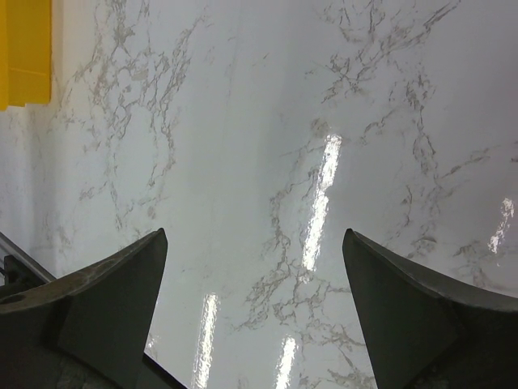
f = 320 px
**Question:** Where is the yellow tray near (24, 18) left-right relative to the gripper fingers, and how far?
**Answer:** left: 26.0cm

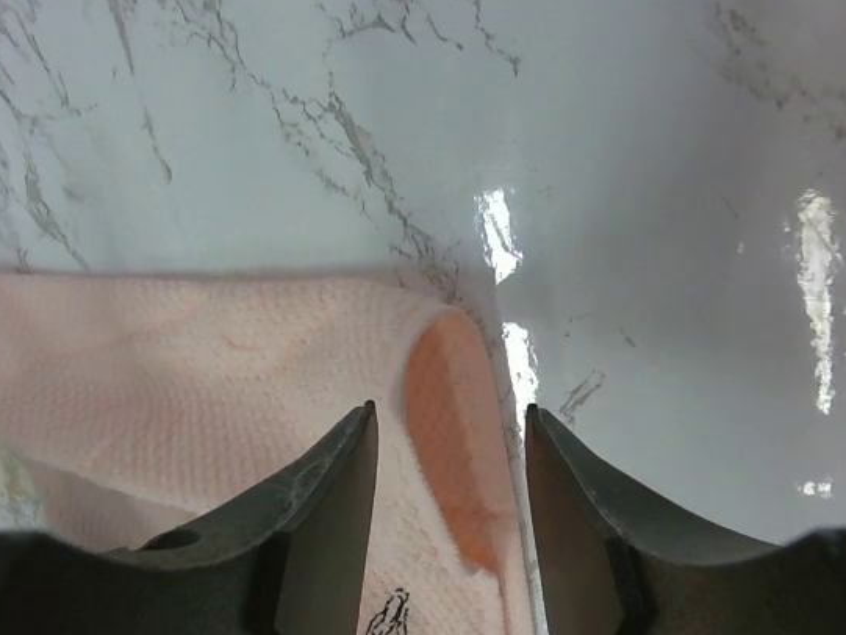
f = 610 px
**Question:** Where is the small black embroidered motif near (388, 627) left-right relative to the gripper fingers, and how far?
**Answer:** left: 2.4cm

